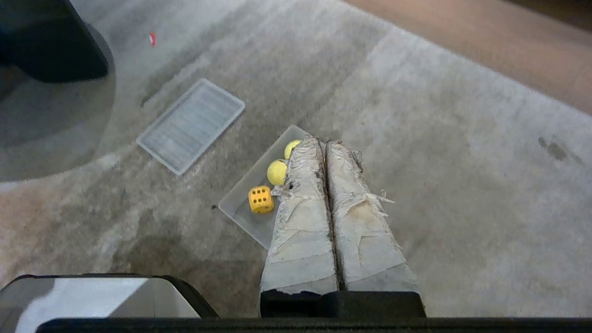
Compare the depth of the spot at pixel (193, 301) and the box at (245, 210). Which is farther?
the box at (245, 210)
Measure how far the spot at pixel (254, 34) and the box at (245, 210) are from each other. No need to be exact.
61 centimetres
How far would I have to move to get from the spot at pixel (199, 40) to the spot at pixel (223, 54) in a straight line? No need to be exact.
12 centimetres
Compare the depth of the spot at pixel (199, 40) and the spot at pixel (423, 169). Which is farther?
the spot at pixel (199, 40)
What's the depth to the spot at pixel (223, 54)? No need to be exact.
95 centimetres
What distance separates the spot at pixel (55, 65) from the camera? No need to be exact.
89 centimetres
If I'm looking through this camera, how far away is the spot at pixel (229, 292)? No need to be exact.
65 centimetres
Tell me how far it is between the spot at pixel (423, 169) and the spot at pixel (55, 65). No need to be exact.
109 centimetres
